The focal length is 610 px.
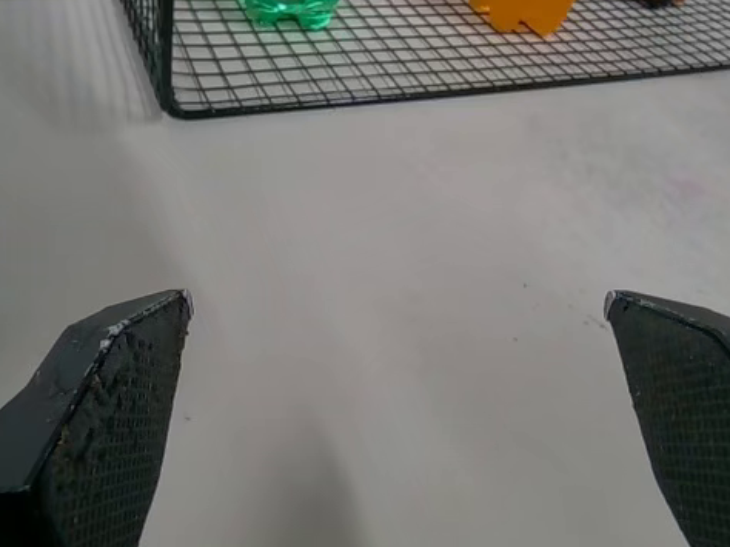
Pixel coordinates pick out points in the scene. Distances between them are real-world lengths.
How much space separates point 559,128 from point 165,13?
0.175 meters

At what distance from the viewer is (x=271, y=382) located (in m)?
0.159

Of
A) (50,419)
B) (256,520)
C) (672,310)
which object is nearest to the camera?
(50,419)

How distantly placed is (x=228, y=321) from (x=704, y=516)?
12.4 cm

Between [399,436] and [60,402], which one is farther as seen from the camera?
[399,436]

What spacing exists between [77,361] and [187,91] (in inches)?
7.97

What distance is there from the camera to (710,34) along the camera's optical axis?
38.7cm

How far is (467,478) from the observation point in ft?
0.490

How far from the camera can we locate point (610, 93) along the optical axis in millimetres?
311

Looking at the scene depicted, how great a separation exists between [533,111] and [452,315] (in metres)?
0.141

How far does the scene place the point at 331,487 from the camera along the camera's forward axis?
143 mm

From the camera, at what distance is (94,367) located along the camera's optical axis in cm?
6.8

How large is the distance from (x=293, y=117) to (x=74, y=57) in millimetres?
99

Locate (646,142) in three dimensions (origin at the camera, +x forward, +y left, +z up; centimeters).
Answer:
(28.3, -13.0, 6.1)

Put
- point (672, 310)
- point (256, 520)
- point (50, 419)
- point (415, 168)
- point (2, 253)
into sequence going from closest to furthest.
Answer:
point (50, 419) → point (672, 310) → point (256, 520) → point (2, 253) → point (415, 168)

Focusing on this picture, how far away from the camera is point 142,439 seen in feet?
0.258

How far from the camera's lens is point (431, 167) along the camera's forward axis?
239mm

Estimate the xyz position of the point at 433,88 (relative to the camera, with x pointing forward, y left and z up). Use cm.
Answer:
(28.5, -3.2, 8.7)

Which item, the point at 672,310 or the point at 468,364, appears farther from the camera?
the point at 468,364

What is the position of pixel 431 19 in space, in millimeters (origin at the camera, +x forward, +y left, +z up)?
(336, -37, 142)

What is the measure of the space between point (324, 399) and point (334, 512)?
3.0 centimetres

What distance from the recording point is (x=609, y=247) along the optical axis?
22.6 centimetres

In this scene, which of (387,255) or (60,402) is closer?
(60,402)
